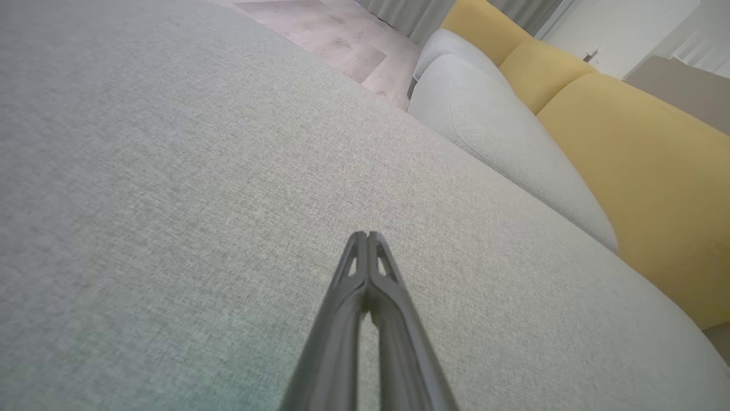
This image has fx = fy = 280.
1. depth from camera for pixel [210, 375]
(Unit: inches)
Around 3.9 in.
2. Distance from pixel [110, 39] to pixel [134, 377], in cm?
About 22.1 cm.
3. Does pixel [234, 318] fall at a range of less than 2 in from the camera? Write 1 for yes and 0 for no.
0
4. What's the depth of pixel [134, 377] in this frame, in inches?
That's 3.5 in.
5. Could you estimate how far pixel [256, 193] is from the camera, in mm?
156 mm from the camera.
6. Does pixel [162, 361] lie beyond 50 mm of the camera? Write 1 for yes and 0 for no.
1
